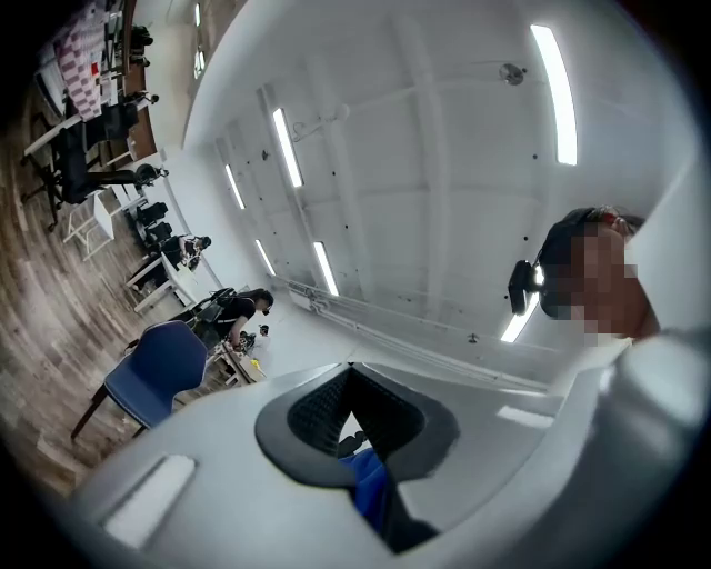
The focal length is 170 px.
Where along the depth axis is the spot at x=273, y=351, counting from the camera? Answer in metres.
About 4.103 m from the camera.
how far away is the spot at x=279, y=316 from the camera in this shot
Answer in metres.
Its depth is about 5.342 m.
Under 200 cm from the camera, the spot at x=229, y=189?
No
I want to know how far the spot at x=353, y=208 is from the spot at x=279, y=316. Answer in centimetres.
It comes to 420.8 cm.
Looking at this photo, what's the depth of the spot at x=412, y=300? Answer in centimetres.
Maybe 363.6 cm.
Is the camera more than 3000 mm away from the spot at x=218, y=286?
Yes
